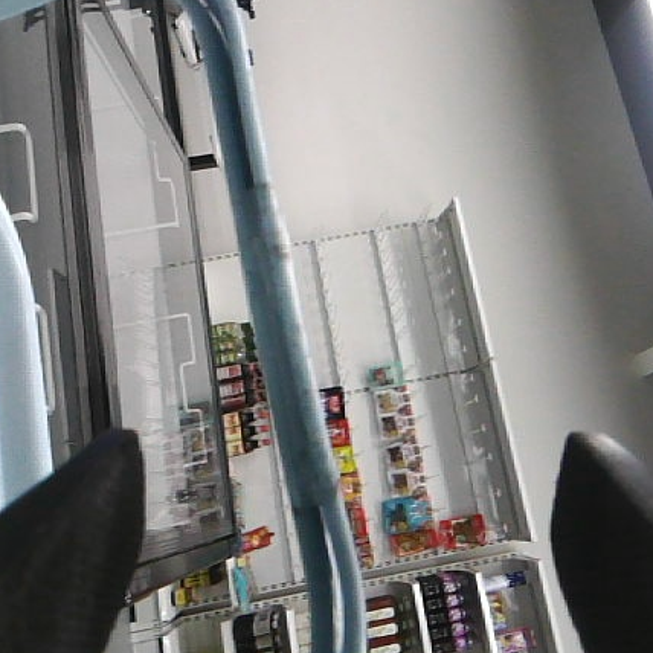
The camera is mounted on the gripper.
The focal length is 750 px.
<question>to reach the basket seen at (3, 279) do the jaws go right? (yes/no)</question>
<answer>no</answer>
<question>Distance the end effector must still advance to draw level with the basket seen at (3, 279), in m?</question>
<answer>Still 0.165 m.</answer>
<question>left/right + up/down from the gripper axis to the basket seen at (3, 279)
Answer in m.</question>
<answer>Move 0.129 m to the left and 0.027 m down.</answer>
